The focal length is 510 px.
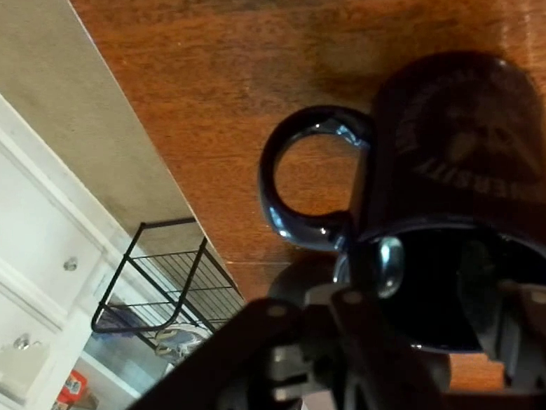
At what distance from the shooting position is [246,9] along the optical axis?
0.220 m

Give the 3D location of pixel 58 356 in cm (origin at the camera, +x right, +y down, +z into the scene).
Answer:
(-60.4, 43.2, 150.9)

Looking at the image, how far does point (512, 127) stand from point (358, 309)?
10.1 centimetres

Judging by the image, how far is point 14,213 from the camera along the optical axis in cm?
143.4

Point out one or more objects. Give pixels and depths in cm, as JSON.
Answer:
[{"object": "desk", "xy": [253, 43], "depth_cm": 23.2}, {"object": "dark mug", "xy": [469, 151], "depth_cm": 16.7}]

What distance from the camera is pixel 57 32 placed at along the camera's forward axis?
48.76 inches

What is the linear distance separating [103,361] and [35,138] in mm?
761

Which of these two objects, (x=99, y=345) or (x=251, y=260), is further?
(x=99, y=345)

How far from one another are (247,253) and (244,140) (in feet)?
0.337

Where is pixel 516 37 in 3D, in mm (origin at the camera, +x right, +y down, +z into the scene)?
(97, -67, 199)

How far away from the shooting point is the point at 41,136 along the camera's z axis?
1523 millimetres

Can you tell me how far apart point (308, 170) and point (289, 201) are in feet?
0.095

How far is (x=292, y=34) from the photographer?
22.3 centimetres

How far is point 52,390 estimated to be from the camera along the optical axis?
1.482 m

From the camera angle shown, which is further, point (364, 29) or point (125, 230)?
point (125, 230)

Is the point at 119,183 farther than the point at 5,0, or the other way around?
the point at 119,183

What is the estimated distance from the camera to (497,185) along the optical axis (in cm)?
15.8

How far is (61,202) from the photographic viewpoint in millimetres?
1567
